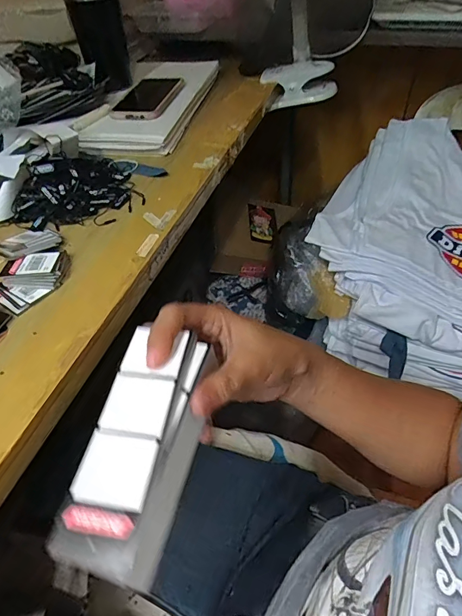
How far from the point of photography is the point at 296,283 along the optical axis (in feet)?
2.806

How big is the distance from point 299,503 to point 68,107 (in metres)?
0.601

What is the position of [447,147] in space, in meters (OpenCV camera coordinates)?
(0.462, -0.344, 0.882)

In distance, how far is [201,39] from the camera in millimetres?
806

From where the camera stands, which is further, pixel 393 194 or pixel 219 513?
pixel 393 194

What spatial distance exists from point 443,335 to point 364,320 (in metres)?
0.134

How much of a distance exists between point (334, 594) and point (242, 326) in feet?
0.606

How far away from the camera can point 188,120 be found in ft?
2.053

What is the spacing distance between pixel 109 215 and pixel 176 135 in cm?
19.8

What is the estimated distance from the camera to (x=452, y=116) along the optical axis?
2.867ft

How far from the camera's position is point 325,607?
28.0cm

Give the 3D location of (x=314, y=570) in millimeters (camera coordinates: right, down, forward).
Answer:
(66, 207, 340)

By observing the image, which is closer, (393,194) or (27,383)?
(27,383)

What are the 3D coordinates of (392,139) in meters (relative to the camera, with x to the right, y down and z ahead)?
(0.333, -0.349, 0.847)

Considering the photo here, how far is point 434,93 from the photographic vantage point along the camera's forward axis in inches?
35.54

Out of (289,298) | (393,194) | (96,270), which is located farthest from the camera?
(289,298)

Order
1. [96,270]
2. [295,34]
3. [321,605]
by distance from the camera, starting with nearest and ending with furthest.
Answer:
[321,605]
[96,270]
[295,34]

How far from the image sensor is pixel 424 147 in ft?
2.813

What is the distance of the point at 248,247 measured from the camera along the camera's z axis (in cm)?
100.7

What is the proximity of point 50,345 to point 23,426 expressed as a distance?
0.234 ft

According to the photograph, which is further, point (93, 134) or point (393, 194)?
point (393, 194)

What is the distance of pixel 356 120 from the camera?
1.077 meters

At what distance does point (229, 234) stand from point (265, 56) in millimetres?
389
